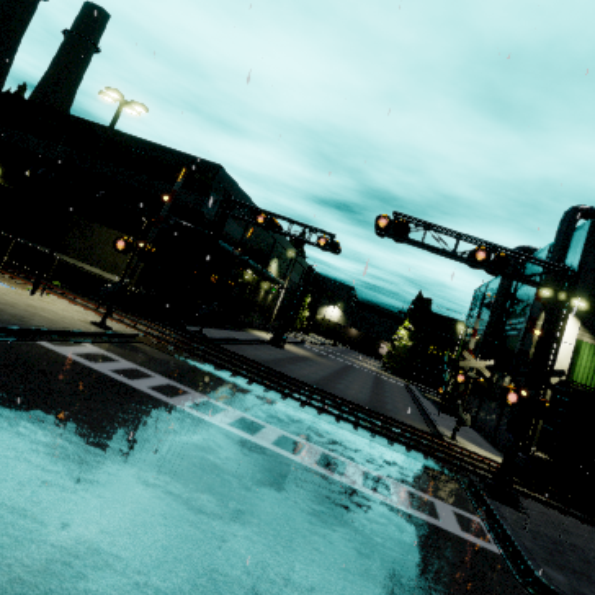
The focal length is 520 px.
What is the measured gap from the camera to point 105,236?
30659mm

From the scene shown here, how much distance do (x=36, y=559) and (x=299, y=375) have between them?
1183 inches

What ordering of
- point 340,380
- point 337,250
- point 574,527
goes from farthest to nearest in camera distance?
point 340,380, point 337,250, point 574,527

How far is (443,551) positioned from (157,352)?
14.8 meters

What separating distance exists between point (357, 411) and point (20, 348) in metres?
17.1

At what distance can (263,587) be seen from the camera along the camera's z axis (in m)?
8.25

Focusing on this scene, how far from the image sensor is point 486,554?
45.7 ft

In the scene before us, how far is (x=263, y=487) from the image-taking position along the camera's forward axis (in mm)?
12284

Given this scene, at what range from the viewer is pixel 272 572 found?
28.8 ft

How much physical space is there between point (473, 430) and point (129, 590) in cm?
3993

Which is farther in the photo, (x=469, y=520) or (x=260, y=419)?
(x=260, y=419)

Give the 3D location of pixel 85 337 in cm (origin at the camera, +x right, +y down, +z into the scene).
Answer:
(-796, 138, 2032)

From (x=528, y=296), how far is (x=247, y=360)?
23.9 meters

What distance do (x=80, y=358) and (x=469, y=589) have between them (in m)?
12.4

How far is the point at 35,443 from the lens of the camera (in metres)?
9.82

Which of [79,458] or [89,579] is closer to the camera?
[89,579]

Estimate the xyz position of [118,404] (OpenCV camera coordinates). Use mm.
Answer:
(-4549, 2624, 14017)

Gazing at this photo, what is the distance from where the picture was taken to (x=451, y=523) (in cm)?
1544

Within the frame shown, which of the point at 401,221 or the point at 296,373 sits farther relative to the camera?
the point at 296,373

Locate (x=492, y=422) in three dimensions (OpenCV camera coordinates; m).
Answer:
(14.45, 8.92, 40.35)

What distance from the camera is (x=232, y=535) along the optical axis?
9.46 meters

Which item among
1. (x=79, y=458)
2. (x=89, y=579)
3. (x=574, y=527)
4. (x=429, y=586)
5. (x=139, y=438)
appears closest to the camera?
(x=89, y=579)

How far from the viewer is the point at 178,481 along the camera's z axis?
10761 mm
